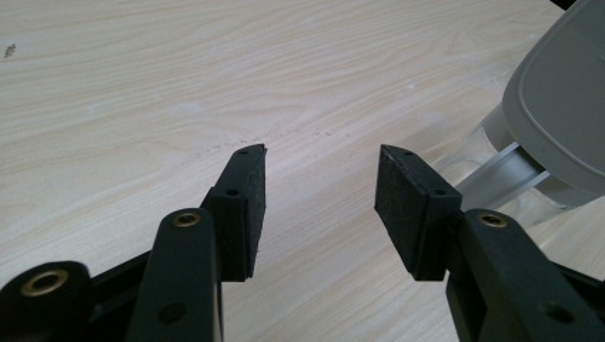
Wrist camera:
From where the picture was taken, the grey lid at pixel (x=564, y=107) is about 132 mm away.
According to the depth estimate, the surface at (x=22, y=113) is 214 mm from the camera.
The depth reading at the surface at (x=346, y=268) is 200 mm.
